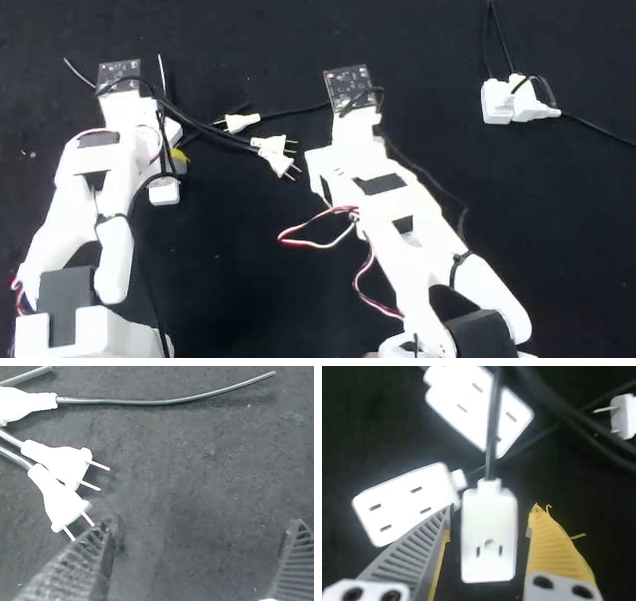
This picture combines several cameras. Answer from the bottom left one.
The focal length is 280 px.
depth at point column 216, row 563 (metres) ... 0.153
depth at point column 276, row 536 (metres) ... 0.155
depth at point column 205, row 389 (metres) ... 0.174
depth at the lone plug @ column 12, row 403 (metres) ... 0.165
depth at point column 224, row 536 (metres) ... 0.156
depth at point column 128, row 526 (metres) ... 0.159
